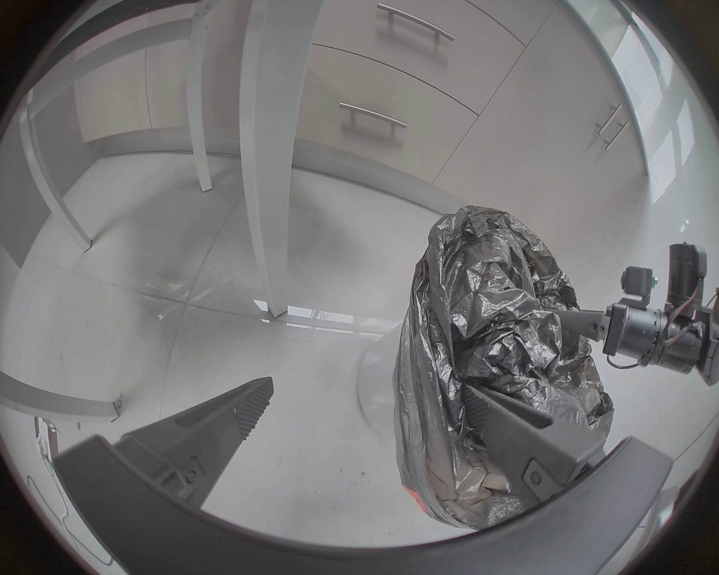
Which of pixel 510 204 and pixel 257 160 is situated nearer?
pixel 257 160

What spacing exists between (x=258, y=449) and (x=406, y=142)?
2.176 feet

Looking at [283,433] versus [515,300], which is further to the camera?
[283,433]

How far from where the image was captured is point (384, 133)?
0.38 meters

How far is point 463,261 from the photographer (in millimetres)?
101

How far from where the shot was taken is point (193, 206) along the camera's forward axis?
0.33 meters

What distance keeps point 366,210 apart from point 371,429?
1.647 ft

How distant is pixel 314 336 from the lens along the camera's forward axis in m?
0.30

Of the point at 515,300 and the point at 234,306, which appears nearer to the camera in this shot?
the point at 515,300

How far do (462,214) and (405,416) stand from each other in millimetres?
134

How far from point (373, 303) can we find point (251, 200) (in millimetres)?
283

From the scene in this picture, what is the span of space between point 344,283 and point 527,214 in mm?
718

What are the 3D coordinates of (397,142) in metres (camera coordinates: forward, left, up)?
(0.402, -0.093, 0.364)

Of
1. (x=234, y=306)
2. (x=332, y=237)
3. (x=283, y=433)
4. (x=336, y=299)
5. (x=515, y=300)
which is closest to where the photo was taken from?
(x=515, y=300)

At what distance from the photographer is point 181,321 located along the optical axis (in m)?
0.23

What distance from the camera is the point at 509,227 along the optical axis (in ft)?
0.43

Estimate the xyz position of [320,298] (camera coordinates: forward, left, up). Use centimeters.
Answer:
(33.5, 6.8, -1.5)

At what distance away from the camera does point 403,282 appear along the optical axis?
42.6 centimetres

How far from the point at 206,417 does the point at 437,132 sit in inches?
22.94

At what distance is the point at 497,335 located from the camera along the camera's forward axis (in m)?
0.08

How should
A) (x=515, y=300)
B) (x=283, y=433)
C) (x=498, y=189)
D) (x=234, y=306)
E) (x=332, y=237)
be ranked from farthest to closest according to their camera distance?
(x=498, y=189) > (x=332, y=237) > (x=234, y=306) > (x=283, y=433) > (x=515, y=300)

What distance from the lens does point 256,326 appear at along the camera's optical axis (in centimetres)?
27.3

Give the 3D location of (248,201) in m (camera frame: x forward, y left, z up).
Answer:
(0.126, 0.083, 0.066)
